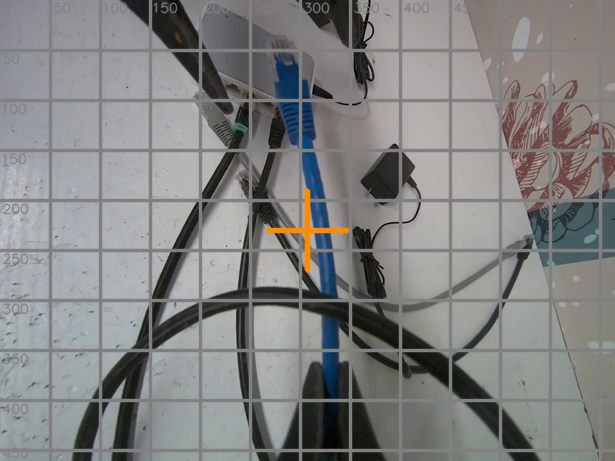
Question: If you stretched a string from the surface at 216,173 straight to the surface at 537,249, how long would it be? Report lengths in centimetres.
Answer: 49.9 cm.

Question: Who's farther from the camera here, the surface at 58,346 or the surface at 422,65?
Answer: The surface at 422,65.

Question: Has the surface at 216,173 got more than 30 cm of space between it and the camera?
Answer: Nope.

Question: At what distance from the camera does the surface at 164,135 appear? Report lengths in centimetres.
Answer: 21.0 cm.

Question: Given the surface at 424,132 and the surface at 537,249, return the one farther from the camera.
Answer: The surface at 537,249.

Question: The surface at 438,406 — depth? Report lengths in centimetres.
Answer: 24.1 cm.

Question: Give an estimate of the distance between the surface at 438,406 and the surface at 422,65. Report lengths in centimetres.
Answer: 40.7 cm.

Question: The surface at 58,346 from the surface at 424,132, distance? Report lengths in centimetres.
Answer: 38.8 cm.

